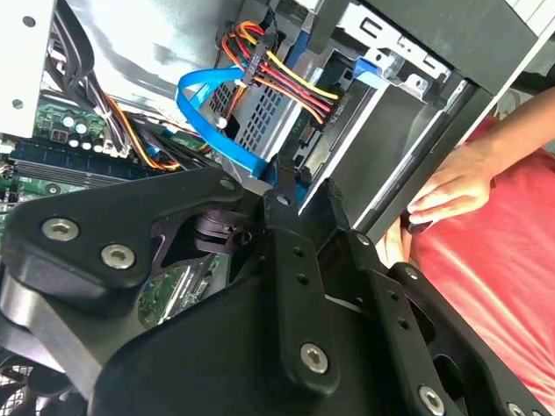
1. What's the spatial distance between the point at (263,48) and the point at (369,31)?
Options: 1.3 inches | 1.9 inches | 0.6 inches | 0.9 inches
1.9 inches
2. What's the spatial distance between the point at (374,166) and the point at (389,377)?
Options: 0.8 inches | 3.7 inches | 7.7 inches | 1.7 inches
7.7 inches
3. What's the spatial distance between the point at (127,164) and the point at (25,289)?
Options: 10.0 inches | 15.3 inches
10.0 inches
4. For the point at (374,166) and the point at (25,289), whose distance to the camera is larger?
Options: the point at (25,289) | the point at (374,166)
the point at (374,166)
5. Estimate how far from the lens the point at (127,164) is.
Options: 6.1 inches | 11.9 inches
11.9 inches
6. Camera-to-point at (369,31) range?
Options: 12.7 inches | 8.8 inches | 6.1 inches
6.1 inches
7. Quick one: the point at (389,377) or the point at (479,281), which is farther out from the camera?
Options: the point at (389,377) | the point at (479,281)
the point at (479,281)
8. In this picture, how far from the camera is the point at (263,48)?
Options: 4.0 inches | 1.6 inches | 6.4 inches | 2.5 inches
6.4 inches
